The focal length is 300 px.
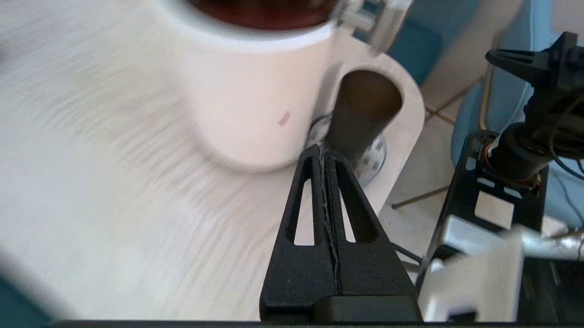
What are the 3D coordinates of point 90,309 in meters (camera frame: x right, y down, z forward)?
(-0.243, 0.170, 0.353)

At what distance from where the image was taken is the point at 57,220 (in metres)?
0.400

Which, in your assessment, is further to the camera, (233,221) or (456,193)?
(456,193)

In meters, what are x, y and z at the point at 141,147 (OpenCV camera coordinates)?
(-0.238, -0.033, 0.466)

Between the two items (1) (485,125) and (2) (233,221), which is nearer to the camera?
(2) (233,221)

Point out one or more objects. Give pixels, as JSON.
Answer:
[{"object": "cup", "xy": [362, 111]}]

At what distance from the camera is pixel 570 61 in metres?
0.370

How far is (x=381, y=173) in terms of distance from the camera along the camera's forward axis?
0.483 m

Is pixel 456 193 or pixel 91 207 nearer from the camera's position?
pixel 91 207

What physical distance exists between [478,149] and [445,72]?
0.806 m

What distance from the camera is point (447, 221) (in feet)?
1.671

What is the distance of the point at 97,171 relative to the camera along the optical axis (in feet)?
1.443

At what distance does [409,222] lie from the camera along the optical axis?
1270 millimetres

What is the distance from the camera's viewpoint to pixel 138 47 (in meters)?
0.570

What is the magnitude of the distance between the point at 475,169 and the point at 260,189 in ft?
1.353

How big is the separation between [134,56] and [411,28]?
0.987 meters

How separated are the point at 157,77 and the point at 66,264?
331 millimetres

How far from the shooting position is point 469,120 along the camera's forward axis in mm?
1044
